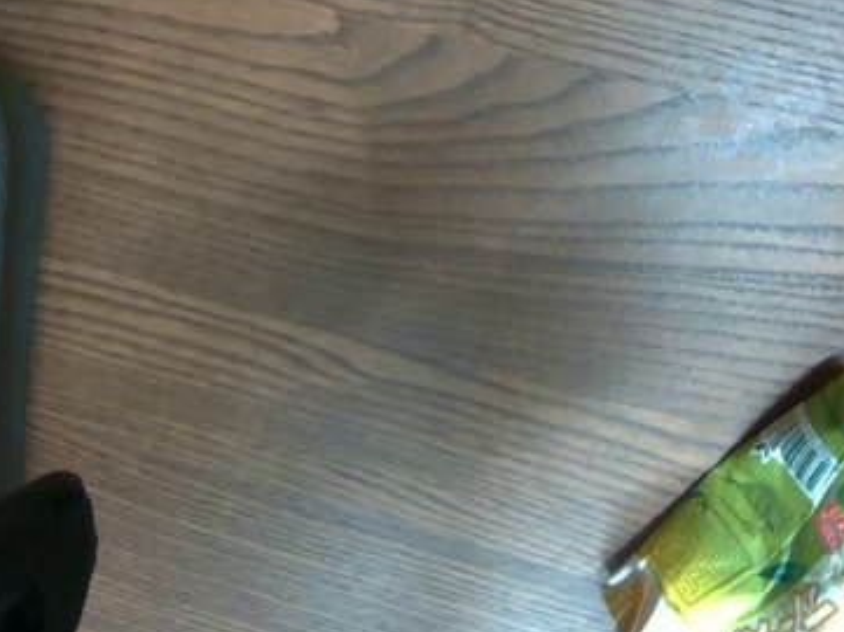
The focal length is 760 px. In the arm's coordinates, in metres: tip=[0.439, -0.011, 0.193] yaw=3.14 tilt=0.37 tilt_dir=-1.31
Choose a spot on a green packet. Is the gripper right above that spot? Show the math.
Green packet: pixel (746, 588)
Going straight down, the gripper lands at: (527, 282)
Error right in the picture: about 0.078 m
Error up in the picture: about -0.098 m
Picture right, in the arm's axes = (cos(yaw), sin(yaw)) = (cos(3.14), sin(3.14)) = (-1.000, 0.002)
Picture up, in the arm's axes = (-sin(yaw), cos(yaw)) = (-0.002, -1.000)
Move = error right * picture right + error up * picture up = 0.078 * (-1.000, 0.002) + (-0.098) * (-0.002, -1.000) = (-0.078, 0.098) m
Target = tip + move = (0.439, -0.011) + (-0.078, 0.098) = (0.361, 0.087) m
Length of the move = sqrt((-0.078)^2 + 0.098^2) = 0.125 m
Lined up (within 0.02 m)? 0.125 >= 0.02, so no
